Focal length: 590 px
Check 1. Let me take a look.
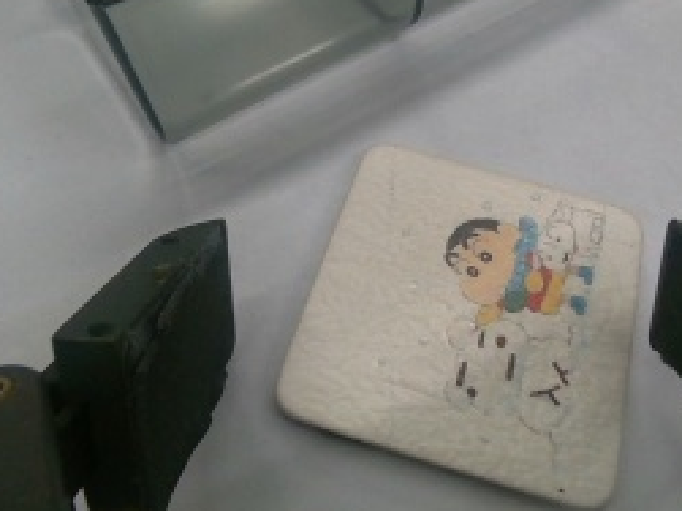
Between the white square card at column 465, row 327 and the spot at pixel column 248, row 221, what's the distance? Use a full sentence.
The white square card at column 465, row 327 and the spot at pixel column 248, row 221 sit about 1.9 inches from each other.

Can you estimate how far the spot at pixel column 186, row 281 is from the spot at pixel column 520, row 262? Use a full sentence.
The vector from the spot at pixel column 520, row 262 to the spot at pixel column 186, row 281 has a length of 2.6 inches.

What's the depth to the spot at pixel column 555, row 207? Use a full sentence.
The spot at pixel column 555, row 207 has a depth from the camera of 4.6 inches.

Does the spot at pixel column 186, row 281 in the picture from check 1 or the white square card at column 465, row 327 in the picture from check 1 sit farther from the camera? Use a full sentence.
For the spot at pixel column 186, row 281 in the picture from check 1 versus the white square card at column 465, row 327 in the picture from check 1, the deeper object is the white square card at column 465, row 327 in the picture from check 1.

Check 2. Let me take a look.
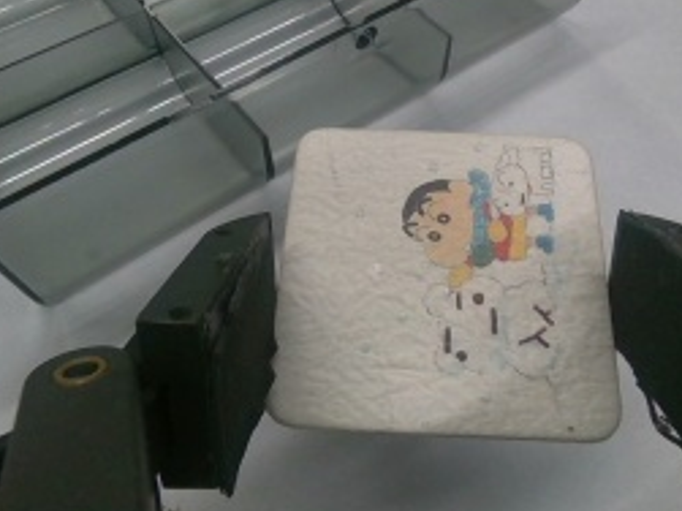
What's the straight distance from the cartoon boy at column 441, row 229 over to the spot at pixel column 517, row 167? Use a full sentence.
In the real scene, the cartoon boy at column 441, row 229 and the spot at pixel column 517, row 167 are separated by 0.7 inches, point to point.

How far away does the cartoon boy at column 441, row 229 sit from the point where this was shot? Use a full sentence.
The depth of the cartoon boy at column 441, row 229 is 3.7 inches.

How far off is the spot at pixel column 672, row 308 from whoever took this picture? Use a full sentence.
Judging by eye, the spot at pixel column 672, row 308 is 3.0 inches from the camera.

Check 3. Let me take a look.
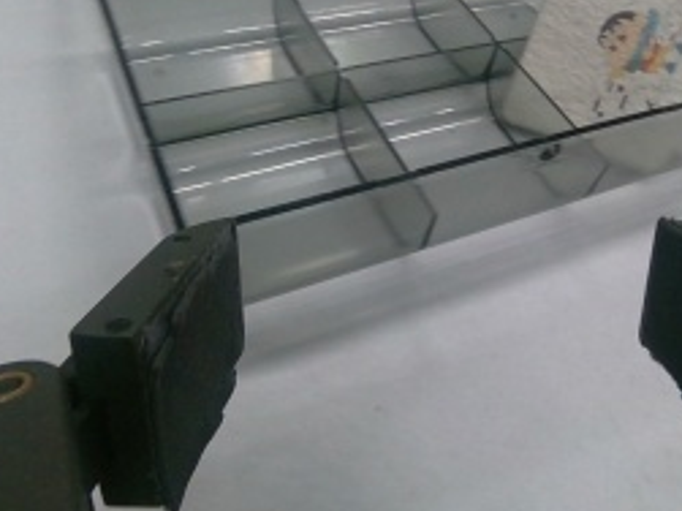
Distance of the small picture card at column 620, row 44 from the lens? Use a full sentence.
The small picture card at column 620, row 44 appears at a camera distance of 7.4 inches.

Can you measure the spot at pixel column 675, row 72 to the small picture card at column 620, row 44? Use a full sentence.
The Euclidean distance from the spot at pixel column 675, row 72 to the small picture card at column 620, row 44 measures 0.8 inches.

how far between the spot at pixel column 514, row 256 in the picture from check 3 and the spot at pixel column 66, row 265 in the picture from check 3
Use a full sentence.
The distance from the spot at pixel column 514, row 256 in the picture from check 3 to the spot at pixel column 66, row 265 in the picture from check 3 is 5.0 inches.

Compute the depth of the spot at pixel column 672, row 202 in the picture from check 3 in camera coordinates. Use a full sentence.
The distance from the camera to the spot at pixel column 672, row 202 in the picture from check 3 is 7.7 inches.

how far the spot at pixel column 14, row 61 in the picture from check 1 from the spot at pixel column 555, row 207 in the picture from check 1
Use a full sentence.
Between the spot at pixel column 14, row 61 in the picture from check 1 and the spot at pixel column 555, row 207 in the picture from check 1, the distance is 5.0 inches.

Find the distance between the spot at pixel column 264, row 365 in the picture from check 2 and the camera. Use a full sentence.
The range from the camera to the spot at pixel column 264, row 365 in the picture from check 2 is 3.4 inches.

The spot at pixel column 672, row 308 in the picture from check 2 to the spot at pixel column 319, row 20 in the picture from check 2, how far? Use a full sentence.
Taking depth into account, the spot at pixel column 672, row 308 in the picture from check 2 and the spot at pixel column 319, row 20 in the picture from check 2 are 6.1 inches apart.

